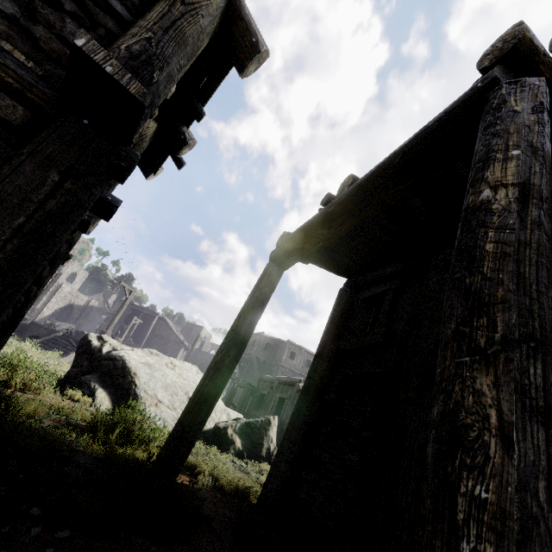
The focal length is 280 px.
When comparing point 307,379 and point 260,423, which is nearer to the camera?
point 307,379

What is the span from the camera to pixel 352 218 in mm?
4055

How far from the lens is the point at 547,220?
4.72 ft

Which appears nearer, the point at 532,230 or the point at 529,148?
the point at 532,230

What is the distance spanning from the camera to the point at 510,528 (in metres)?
0.80

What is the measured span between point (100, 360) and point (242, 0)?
974 cm

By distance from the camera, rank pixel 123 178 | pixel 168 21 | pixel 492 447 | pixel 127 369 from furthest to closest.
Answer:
pixel 127 369 > pixel 168 21 > pixel 123 178 > pixel 492 447

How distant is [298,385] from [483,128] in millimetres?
13108

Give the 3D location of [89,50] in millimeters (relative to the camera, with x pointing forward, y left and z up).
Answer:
(1755, 1187, 1434)

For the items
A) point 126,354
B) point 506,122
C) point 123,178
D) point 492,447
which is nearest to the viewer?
point 492,447

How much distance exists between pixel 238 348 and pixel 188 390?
20.4 feet

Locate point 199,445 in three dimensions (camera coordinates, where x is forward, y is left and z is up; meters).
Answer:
(7.73, 2.14, -4.74)

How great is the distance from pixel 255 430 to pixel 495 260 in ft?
30.8

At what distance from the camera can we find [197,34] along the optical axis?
311cm

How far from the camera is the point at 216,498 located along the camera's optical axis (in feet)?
15.0

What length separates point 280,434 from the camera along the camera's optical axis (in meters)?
12.7

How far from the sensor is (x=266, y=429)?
914 cm

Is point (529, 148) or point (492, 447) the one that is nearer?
point (492, 447)

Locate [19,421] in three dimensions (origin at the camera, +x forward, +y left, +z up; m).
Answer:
(3.76, 3.50, -1.98)

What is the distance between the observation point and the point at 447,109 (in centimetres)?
272

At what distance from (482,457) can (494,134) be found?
1998mm

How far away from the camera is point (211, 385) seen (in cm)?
487

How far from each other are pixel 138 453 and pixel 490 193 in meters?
5.82
